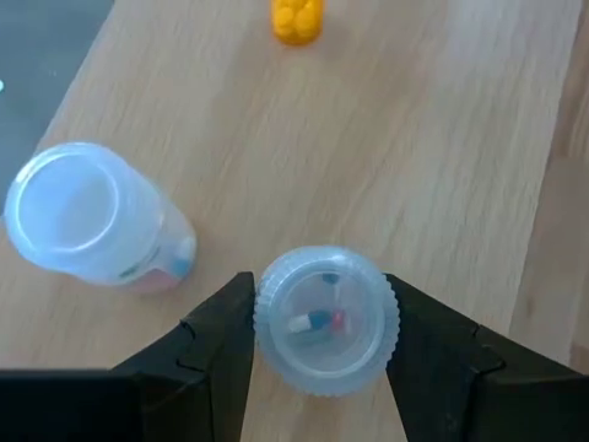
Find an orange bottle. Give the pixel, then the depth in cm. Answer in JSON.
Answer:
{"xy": [298, 19], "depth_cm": 16.1}

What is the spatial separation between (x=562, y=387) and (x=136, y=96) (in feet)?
0.558

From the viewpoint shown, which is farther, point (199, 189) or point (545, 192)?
point (545, 192)

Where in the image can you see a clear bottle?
[328, 321]

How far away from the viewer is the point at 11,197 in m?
0.092

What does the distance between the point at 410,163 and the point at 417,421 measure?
103mm

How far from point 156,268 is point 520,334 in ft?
0.885

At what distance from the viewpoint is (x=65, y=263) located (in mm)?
92

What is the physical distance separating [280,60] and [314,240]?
0.079 metres

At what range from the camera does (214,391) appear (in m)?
0.058

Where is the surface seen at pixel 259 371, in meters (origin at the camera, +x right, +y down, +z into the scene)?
(-0.013, 0.054, 0.142)

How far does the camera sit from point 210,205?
6.09 inches

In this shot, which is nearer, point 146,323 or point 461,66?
point 146,323

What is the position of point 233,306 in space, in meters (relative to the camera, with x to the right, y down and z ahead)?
(-0.013, 0.018, 0.081)

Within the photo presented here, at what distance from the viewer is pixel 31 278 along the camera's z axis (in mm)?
148

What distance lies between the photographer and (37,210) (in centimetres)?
9.0

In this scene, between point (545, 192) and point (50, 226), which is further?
point (545, 192)

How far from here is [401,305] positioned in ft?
0.286

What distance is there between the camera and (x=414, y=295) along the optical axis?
0.091 metres
